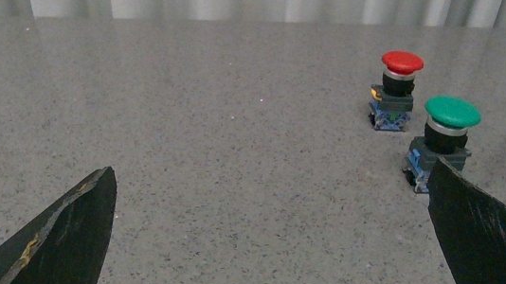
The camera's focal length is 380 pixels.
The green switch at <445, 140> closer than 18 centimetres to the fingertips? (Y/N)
N.

